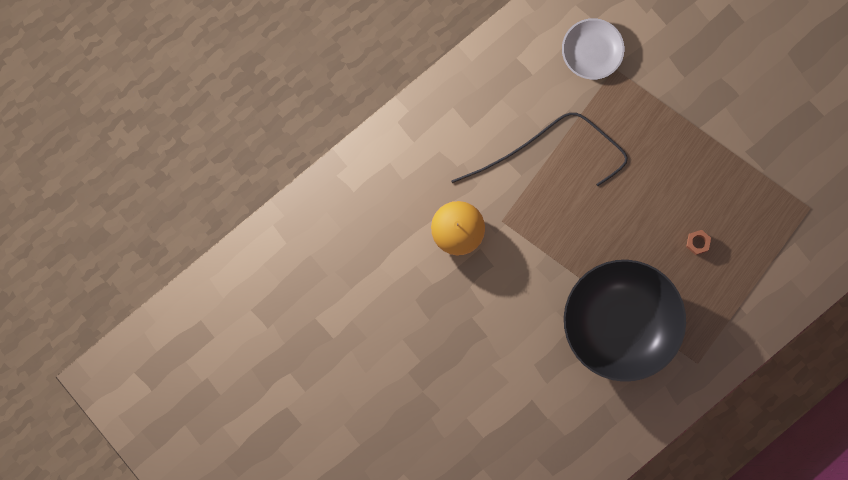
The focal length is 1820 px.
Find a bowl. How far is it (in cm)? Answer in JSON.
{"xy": [593, 48], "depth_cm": 275.8}
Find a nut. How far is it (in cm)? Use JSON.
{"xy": [704, 237], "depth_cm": 270.6}
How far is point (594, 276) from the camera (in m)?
2.683
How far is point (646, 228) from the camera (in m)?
2.726
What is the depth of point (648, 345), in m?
2.696
